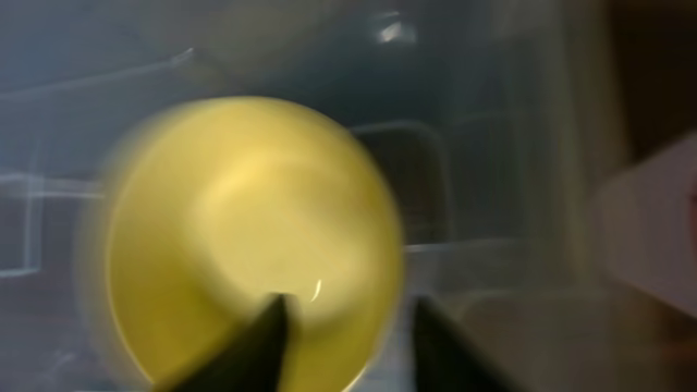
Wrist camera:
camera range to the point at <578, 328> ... 17.0 centimetres
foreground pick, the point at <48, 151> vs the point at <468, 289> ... the point at <468, 289>
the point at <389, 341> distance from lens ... 18.8 centimetres
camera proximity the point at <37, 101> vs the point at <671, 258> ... the point at <671, 258>
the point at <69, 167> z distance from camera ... 24.8 centimetres
